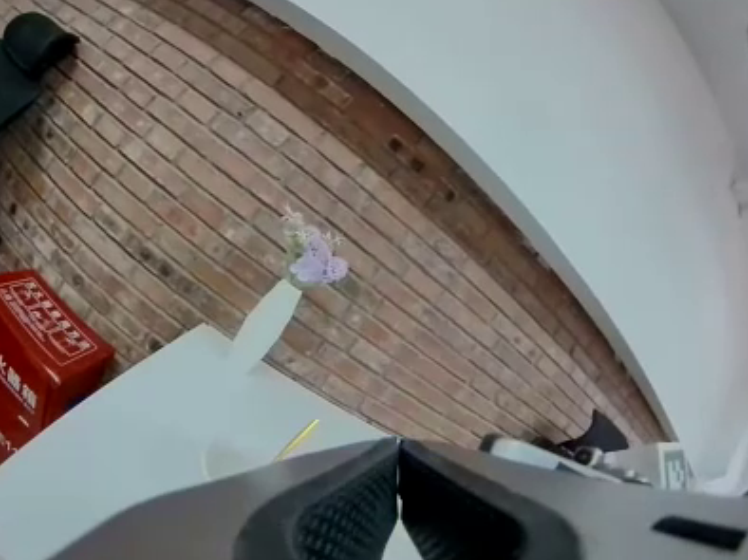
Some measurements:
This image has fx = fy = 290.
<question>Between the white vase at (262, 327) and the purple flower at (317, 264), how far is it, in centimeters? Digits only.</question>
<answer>17.5</answer>
